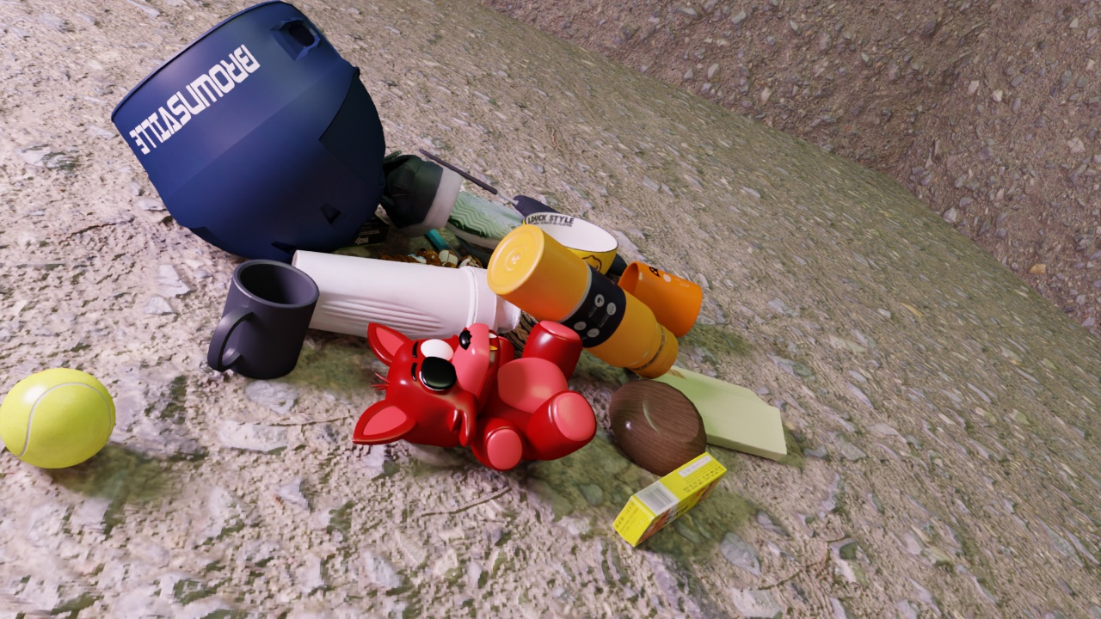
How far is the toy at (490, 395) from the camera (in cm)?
70.0
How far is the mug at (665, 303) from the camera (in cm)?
108.8
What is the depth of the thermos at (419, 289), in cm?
79.1
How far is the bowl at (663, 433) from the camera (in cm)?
83.0
